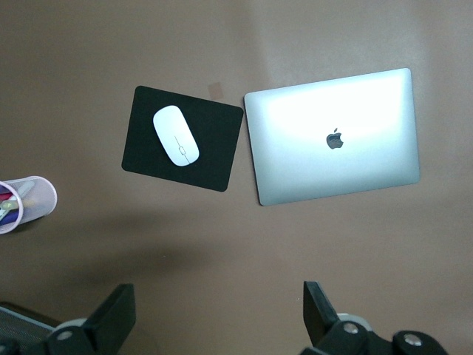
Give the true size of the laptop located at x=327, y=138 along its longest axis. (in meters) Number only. 0.303
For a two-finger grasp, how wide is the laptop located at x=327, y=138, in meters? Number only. 0.209
